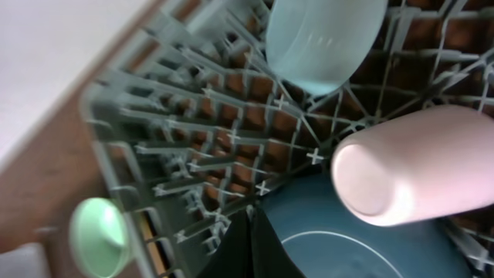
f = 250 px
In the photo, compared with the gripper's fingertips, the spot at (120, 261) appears lower.
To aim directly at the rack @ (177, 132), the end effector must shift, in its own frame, down.
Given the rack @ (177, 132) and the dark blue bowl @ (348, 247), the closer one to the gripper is the dark blue bowl.
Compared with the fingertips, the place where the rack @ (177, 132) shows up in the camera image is higher.
